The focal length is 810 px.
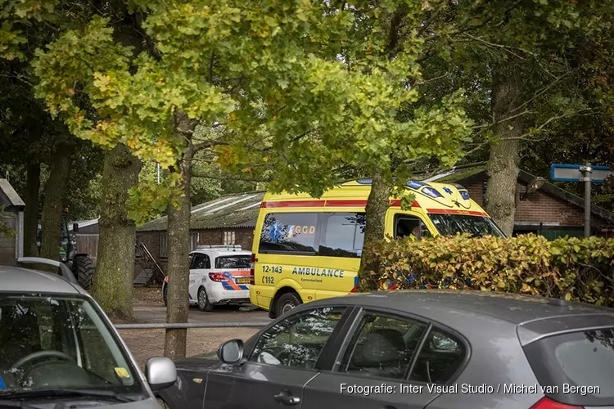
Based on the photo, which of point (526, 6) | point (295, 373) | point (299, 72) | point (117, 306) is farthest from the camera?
point (117, 306)

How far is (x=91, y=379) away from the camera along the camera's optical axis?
14.6 feet

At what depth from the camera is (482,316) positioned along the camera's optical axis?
4.38 m

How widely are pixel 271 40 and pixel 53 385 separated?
5.04m

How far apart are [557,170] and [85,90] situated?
23.2ft

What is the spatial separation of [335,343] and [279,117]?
4.07 meters

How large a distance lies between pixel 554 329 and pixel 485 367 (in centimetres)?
41

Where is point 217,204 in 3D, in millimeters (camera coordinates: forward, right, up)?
(42750, -4748, 22)

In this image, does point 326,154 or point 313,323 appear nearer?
point 313,323

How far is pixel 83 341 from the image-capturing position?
4746 millimetres

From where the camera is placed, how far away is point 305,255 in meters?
16.6

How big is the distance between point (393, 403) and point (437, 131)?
5491 millimetres

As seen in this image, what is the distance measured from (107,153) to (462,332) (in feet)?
44.3

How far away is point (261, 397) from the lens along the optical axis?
5.39m

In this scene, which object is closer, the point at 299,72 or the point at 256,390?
the point at 256,390

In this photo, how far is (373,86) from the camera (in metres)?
9.05

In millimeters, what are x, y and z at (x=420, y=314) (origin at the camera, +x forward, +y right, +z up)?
(4625, 650, -631)

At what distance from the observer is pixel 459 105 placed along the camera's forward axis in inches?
412

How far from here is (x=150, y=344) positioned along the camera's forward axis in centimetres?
1480

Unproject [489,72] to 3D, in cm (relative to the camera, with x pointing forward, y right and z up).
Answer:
(1839, 417, 301)

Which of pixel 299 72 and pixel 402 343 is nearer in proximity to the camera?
pixel 402 343

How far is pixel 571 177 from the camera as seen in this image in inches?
474

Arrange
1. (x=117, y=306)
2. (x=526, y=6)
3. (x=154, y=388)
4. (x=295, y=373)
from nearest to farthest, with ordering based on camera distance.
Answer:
1. (x=154, y=388)
2. (x=295, y=373)
3. (x=526, y=6)
4. (x=117, y=306)
